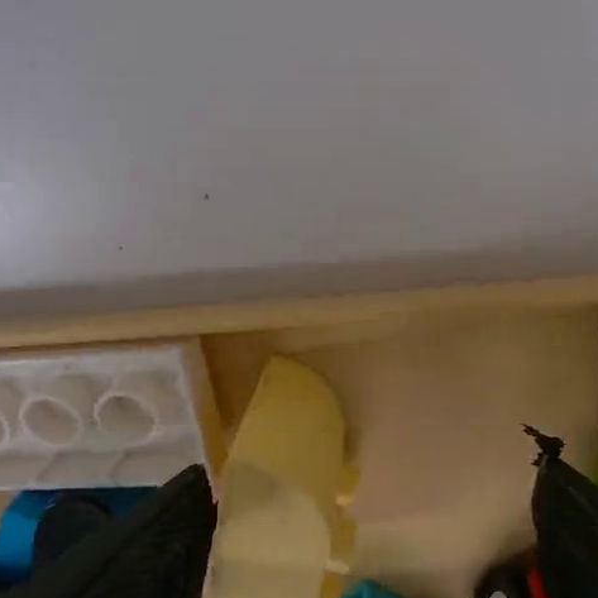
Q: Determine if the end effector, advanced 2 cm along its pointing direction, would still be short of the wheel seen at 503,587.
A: no
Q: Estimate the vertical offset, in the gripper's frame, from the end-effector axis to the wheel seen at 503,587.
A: down: 4.2 cm
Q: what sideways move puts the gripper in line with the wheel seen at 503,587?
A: right: 3.3 cm
